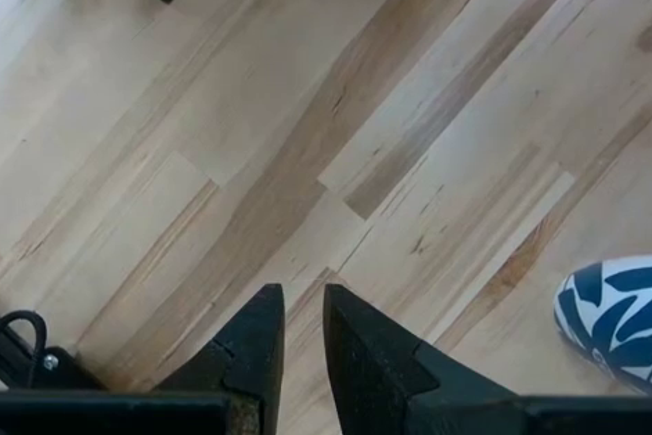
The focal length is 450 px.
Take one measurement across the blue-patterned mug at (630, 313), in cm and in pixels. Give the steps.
Actual size ≈ 6.5 cm
Opposite edges: (630, 256), (630, 378)
Size in the image = 378 - 256 = 122 px
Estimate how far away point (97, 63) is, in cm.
31.5
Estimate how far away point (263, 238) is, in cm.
30.6
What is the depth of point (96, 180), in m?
0.313
